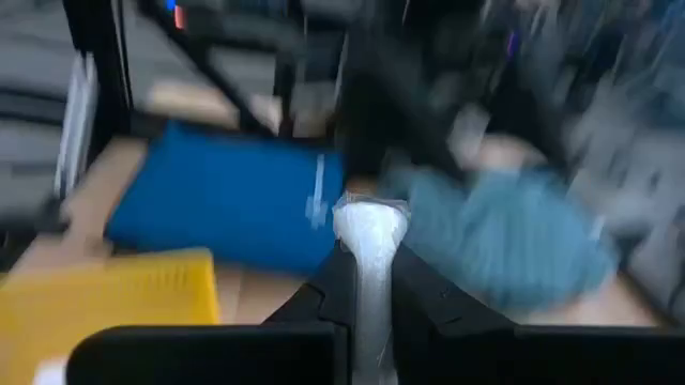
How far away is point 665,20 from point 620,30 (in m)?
0.320

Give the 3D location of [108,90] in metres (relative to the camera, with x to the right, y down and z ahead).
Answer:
(-0.285, -0.129, 0.424)

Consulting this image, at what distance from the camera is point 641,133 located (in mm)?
2782

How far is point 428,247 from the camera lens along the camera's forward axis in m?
0.345

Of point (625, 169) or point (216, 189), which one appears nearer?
point (216, 189)

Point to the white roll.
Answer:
(369,230)

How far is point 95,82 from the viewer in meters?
0.405

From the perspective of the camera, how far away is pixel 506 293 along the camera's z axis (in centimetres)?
37.2

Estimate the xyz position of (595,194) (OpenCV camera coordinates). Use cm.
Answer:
(186.0, -0.4, 249.9)

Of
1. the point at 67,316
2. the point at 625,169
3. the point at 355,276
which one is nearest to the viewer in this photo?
the point at 355,276

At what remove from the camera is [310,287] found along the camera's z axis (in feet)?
0.240

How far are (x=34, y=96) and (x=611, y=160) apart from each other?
3.822m

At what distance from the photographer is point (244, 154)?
379mm

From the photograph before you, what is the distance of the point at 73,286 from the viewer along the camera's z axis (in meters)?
0.261

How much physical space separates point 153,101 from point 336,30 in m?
0.400

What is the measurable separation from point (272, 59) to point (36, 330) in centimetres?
63.6

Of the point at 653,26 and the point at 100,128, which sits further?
the point at 653,26

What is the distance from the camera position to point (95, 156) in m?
0.430
